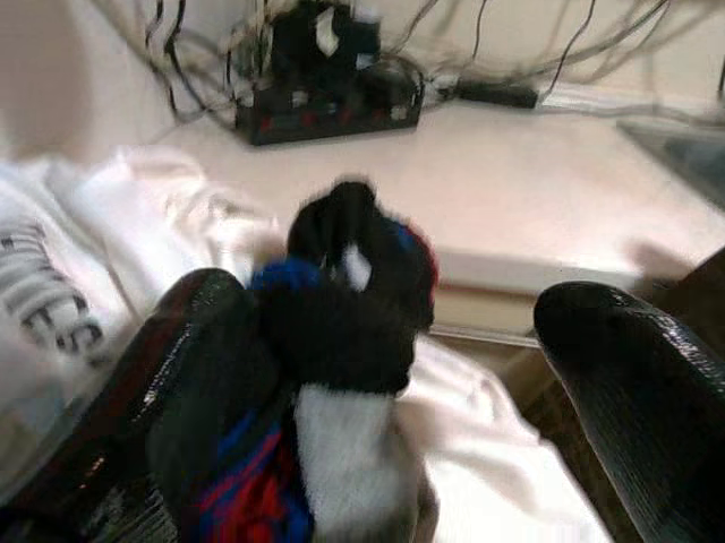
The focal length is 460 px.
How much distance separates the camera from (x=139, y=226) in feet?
0.578

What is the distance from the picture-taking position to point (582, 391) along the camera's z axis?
8.5cm

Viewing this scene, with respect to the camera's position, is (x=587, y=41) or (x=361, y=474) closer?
(x=361, y=474)

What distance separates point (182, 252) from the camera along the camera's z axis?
0.578ft

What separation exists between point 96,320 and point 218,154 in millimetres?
329

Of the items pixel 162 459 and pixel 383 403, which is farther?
pixel 383 403

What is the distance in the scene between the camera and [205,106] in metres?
0.535

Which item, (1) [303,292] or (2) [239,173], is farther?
(2) [239,173]

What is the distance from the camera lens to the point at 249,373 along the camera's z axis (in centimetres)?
10.0

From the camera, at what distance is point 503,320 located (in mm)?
419

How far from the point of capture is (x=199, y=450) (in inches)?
2.90

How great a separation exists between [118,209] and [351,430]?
130 millimetres

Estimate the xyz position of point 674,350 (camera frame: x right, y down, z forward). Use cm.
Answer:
(4.8, 1.3, 6.9)

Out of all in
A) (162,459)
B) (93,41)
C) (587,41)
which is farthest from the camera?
(587,41)

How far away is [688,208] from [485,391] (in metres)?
0.396

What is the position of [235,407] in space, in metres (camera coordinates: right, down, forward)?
(-0.027, 0.031, 0.098)

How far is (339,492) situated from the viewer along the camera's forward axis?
0.108m

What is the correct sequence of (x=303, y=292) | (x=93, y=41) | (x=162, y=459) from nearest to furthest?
(x=162, y=459) < (x=303, y=292) < (x=93, y=41)

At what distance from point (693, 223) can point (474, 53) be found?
0.446m

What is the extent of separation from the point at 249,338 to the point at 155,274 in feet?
0.295

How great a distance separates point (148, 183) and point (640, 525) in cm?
20.4

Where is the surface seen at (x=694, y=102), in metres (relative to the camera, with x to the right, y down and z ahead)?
(0.561, -0.269, 0.757)

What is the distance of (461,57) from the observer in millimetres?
747
